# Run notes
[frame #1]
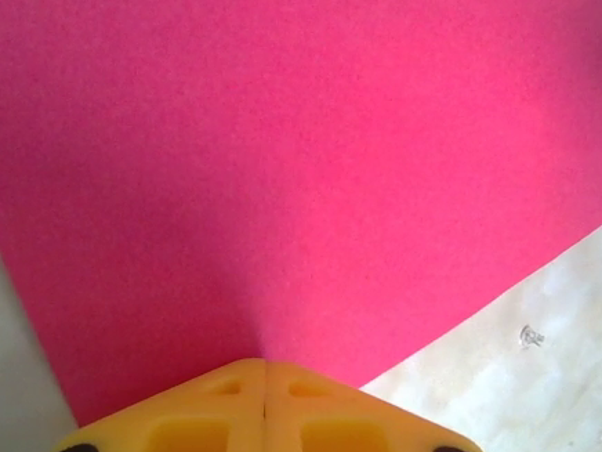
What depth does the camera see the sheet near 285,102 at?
approx. 82 millimeters
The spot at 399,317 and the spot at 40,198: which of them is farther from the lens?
the spot at 399,317
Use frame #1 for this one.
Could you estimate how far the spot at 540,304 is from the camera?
approx. 145 millimeters
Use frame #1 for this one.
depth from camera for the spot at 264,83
approx. 79 millimeters
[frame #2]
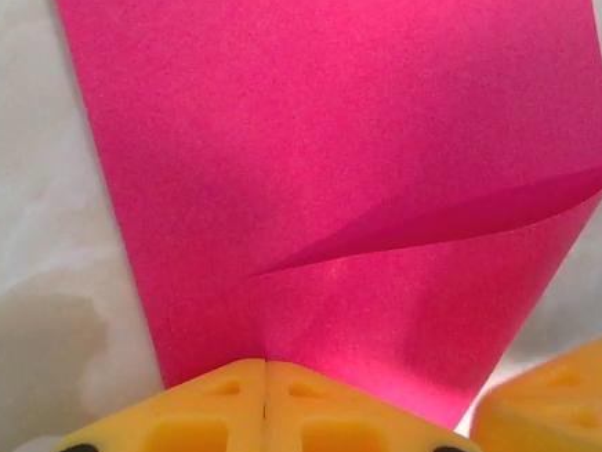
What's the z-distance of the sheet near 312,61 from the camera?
approx. 85 millimeters
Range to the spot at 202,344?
approx. 89 millimeters
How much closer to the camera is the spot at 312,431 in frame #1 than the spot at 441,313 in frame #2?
37 millimeters
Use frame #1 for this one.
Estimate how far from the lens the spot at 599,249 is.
approx. 156 millimeters
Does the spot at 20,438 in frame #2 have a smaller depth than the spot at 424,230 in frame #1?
yes
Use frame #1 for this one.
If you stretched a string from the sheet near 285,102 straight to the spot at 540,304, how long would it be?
approx. 98 millimeters
